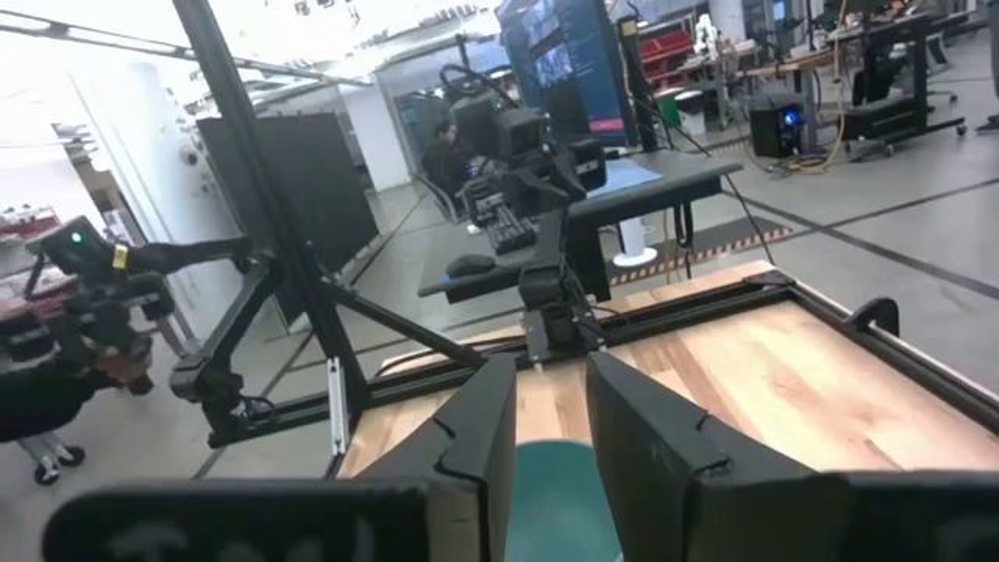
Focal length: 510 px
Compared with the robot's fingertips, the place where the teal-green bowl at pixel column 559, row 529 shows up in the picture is lower.
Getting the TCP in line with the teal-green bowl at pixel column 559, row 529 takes 3.2 cm right and 24.4 cm down.
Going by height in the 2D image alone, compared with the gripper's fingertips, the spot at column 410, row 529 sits lower.
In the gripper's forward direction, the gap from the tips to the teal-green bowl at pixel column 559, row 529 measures 18.8 cm.
